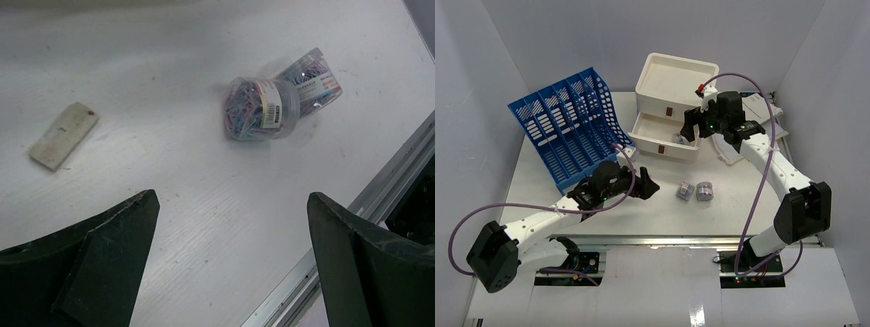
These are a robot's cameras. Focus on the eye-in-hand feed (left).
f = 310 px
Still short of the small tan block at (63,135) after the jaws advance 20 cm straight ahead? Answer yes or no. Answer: No.
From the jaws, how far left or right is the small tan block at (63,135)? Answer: Left 13.0 cm.
